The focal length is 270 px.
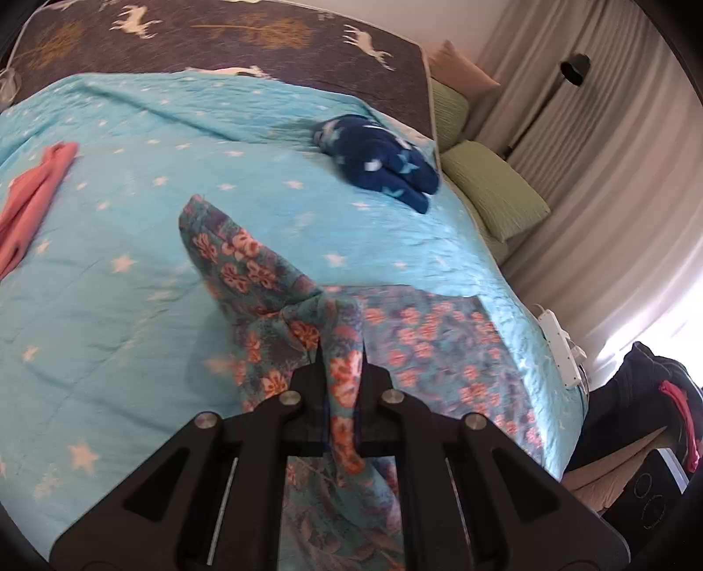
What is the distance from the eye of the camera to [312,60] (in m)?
0.718

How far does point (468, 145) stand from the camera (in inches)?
42.52

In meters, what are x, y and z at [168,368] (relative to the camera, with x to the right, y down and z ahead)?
(-0.124, 0.066, 0.159)

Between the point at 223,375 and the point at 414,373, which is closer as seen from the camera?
the point at 223,375

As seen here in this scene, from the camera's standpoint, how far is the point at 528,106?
0.884 meters

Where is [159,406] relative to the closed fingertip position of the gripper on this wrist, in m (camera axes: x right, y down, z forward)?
(-0.123, 0.053, 0.010)

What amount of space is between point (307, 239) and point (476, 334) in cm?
23.9

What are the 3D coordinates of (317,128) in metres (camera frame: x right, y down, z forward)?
(-0.058, -0.385, 0.621)

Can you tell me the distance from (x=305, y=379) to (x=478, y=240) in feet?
2.614

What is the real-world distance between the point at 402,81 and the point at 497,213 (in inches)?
25.94

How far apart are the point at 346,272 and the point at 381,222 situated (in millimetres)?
138

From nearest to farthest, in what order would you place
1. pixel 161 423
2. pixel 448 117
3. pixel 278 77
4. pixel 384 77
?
pixel 161 423 < pixel 278 77 < pixel 384 77 < pixel 448 117

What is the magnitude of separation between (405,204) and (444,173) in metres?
0.784

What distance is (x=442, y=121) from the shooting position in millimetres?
1055

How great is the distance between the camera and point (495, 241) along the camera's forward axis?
36.19 inches

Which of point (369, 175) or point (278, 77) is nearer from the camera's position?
point (369, 175)

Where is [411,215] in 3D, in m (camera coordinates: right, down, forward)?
(0.131, -0.114, 0.472)

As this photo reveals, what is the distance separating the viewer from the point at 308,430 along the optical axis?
0.067 m

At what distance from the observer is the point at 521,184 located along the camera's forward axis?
2.843ft

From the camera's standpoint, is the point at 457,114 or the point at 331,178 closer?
the point at 331,178

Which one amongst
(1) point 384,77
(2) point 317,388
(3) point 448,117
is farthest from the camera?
(3) point 448,117

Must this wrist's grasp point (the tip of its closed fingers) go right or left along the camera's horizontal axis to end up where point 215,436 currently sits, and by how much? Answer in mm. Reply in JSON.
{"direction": "left", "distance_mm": 33}

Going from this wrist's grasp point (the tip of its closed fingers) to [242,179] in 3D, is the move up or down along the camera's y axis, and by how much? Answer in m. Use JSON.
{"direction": "up", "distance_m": 0.173}

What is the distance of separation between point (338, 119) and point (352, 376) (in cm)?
59.1

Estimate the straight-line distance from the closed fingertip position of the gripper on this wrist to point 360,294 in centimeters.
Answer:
14.5

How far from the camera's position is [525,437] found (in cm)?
21.1

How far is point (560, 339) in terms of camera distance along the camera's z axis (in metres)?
0.480
